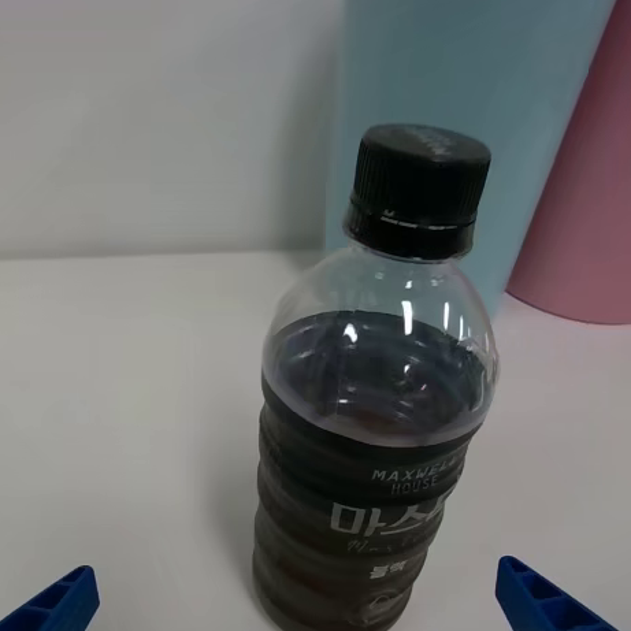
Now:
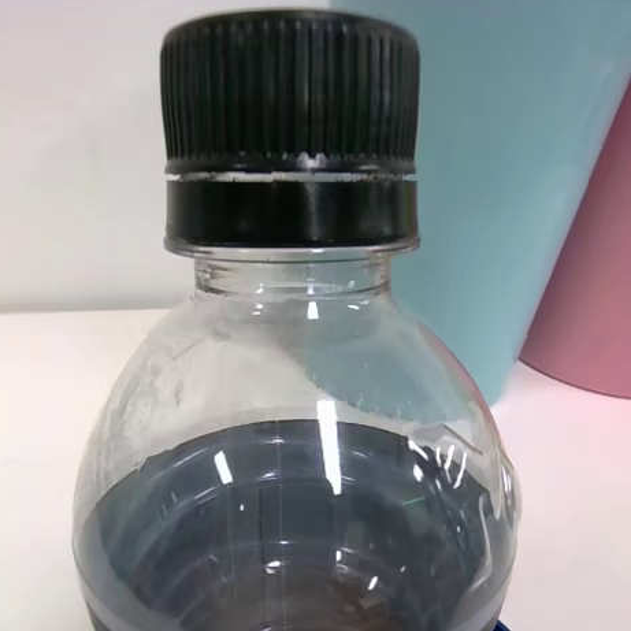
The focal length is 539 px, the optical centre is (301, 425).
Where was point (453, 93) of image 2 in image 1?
[451, 65]
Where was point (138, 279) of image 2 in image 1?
[177, 227]
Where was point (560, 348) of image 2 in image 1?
[542, 281]
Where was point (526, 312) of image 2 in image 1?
[511, 248]
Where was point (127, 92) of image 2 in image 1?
[170, 59]
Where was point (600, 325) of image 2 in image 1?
[575, 260]
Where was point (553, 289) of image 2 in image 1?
[536, 230]
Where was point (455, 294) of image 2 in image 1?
hidden
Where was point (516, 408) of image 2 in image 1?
[503, 332]
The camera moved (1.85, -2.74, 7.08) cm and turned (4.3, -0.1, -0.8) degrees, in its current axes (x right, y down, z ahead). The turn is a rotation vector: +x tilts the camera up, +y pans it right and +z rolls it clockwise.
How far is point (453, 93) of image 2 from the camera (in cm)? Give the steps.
In image 1: (451, 65)
Lens distortion: small
With the camera's turn undone = (451, 65) rotated by (-4.3, 0.1, 0.8) degrees = (450, 123)
Disparity in y = 123 - 93 = 30 px
Pixels from centre = 123 - 425 = -302 px
Depth = (focal length * move down - pixels from centre * move ahead) / disparity = (539 * (-2.74) - (-302) * 7.08) / 30 = (-1476.86 - (-2138.16)) / 30 = 661.3 / 30 = 22.0 cm
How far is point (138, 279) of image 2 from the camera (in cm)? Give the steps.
In image 1: (177, 227)
Lens distortion: small
With the camera's turn undone = (177, 227) rotated by (-4.3, 0.1, 0.8) degrees = (183, 270)
Disparity in x = 183 - 138 = 45 px
Pixels from centre = 183 - 301 = -118 px
Depth = (focal length * move right - pixels from centre * move ahead) / disparity = (539 * 1.85 - (-118) * 7.08) / 45 = (997.15 - (-835.44)) / 45 = 1832.59 / 45 = 40.7 cm
